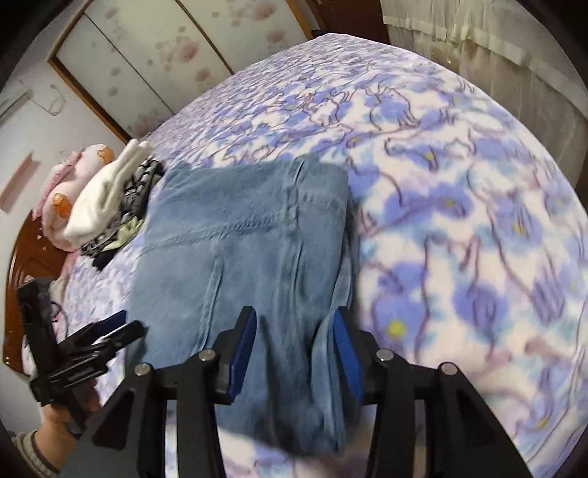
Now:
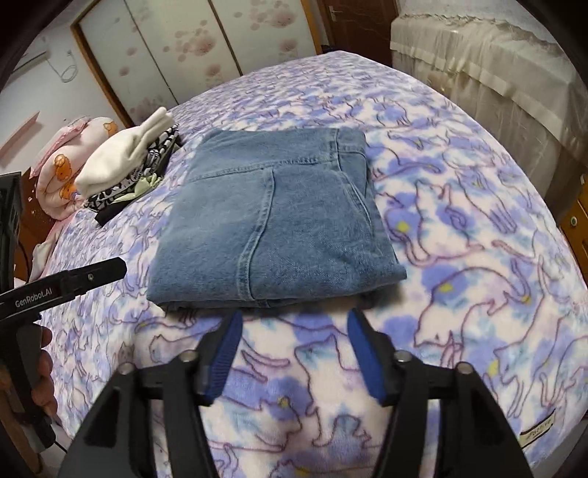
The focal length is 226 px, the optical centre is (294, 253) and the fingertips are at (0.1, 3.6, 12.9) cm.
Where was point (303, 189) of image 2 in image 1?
[251, 275]
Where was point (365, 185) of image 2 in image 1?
[338, 257]
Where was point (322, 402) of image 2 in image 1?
out of view
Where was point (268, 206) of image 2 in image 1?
[212, 300]
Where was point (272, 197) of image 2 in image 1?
[218, 285]
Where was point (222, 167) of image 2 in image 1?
[172, 232]
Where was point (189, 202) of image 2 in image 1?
[141, 283]
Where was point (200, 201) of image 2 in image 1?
[151, 283]
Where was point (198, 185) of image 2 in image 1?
[149, 258]
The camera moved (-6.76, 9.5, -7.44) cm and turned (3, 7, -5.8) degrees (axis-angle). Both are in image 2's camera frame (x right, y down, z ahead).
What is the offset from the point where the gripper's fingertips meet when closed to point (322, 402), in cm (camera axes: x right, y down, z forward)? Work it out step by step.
Match in image 1: out of view, so can't triangulate
Depth by eye ≈ 15.2 cm
Right of the camera ≈ 2.3 cm
Down from the camera ≈ 11.9 cm
Offset = (right, down, depth) − fingertips = (2.3, 11.9, 15.2) − (0.1, 3.6, 12.9) = (2.2, 8.3, 2.3) cm
Between the fingers? no
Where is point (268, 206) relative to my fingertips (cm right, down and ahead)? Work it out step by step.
Match in image 1: (212, 300)
Lens distortion: small
Without the rotation = (212, 300) rotated by (-3, -7, 5.8) degrees = (173, 305)
Disparity in y = 305 − 206 = 99 px
Pixels from centre = 305 − 253 = 52 px
Depth = (focal length × move down − pixels from centre × move ahead) / disparity = (226 × 9.5 − 52 × (-7.44)) / 99 = (2147 − (-386.88)) / 99 = 2533.88 / 99 = 25.6 cm
Right of the camera = (x − centre x) × depth / focal length = (268 − 294) × 25.6 / 226 = -2.9 cm
Down from the camera = (y − centre y) × depth / focal length = (206 − 253) × 25.6 / 226 = -5.3 cm
Offset = (right, down, depth) − fingertips = (-2.9, -5.3, 25.6) − (0.1, 3.6, 12.9) = (-3.0, -8.9, 12.7) cm
Between the fingers? no
